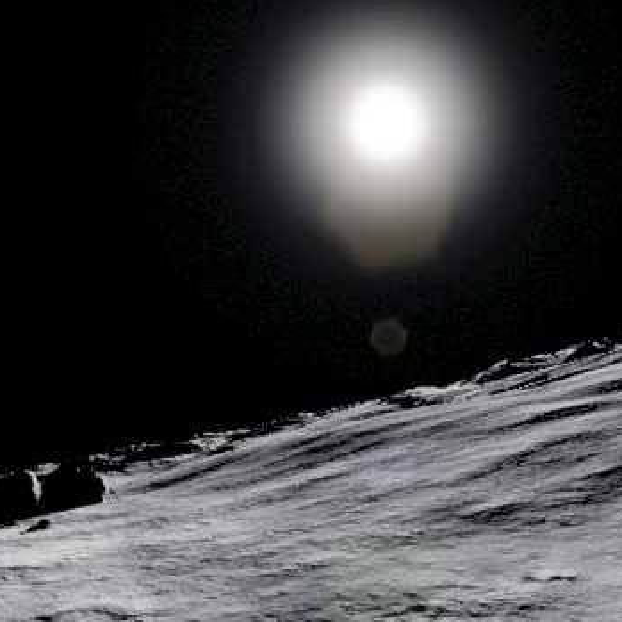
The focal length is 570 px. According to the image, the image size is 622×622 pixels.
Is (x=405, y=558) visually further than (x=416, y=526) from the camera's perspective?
No

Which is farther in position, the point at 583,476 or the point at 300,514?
the point at 300,514

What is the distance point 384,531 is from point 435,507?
5.14 meters

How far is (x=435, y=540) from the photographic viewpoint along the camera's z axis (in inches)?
1171

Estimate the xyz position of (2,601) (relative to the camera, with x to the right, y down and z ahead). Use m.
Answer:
(-17.73, 17.31, 33.72)

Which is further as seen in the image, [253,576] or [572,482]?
[572,482]

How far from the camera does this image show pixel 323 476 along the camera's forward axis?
232 feet

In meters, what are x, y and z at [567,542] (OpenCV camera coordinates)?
(12.17, 11.12, 24.30)

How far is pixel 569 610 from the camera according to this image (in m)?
17.6

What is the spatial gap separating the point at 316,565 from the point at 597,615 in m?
17.3

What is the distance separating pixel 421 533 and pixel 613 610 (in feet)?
52.1

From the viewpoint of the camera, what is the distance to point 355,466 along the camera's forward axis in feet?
238

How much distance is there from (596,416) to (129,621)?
167 ft

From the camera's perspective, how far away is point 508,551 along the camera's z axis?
25.2 metres

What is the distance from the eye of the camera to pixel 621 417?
2102 inches

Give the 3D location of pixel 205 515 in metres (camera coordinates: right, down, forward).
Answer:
(-11.01, 22.60, 60.52)

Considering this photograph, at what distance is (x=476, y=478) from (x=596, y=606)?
26.5m

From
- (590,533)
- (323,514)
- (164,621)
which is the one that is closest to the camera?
(590,533)

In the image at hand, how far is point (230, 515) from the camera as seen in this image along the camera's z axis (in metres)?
56.6

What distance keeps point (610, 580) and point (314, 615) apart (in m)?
12.6

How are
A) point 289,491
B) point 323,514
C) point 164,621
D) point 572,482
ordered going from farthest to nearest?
point 289,491 → point 323,514 → point 572,482 → point 164,621

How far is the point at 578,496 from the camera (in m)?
31.6

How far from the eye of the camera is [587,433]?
1934 inches
